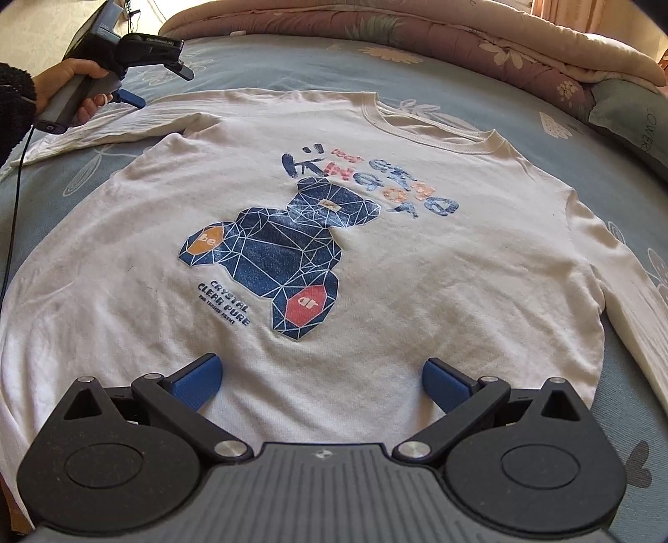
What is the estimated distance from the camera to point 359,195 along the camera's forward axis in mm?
216

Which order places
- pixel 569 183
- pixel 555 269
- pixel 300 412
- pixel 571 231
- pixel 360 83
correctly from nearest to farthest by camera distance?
pixel 300 412 → pixel 555 269 → pixel 571 231 → pixel 569 183 → pixel 360 83

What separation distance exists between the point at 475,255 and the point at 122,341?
0.218 metres

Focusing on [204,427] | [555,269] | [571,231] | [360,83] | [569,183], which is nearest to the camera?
[204,427]

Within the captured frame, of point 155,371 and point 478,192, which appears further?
point 478,192

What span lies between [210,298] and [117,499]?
0.435 ft

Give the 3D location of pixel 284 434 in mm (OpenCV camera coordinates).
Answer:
(-17, 64, 123)

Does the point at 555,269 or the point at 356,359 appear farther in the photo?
the point at 555,269

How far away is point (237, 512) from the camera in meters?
0.040

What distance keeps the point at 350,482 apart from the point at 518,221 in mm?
230

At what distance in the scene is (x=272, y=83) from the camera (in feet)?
1.272

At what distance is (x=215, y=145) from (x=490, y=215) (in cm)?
25.3

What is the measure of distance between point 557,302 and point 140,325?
255mm

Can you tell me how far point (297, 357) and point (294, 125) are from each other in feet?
0.818

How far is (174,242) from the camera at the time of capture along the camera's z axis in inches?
7.34

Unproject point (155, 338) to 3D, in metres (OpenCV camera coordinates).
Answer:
(-0.089, 0.027, 0.147)

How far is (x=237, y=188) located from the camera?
0.730 feet

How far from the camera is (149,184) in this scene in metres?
0.229

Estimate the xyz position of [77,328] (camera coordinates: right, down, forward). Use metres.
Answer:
(-0.151, 0.025, 0.147)

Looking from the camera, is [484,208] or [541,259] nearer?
[541,259]

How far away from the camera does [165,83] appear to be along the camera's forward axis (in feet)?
1.439

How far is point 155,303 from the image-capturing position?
15.9cm

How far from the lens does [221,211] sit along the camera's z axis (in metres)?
0.206
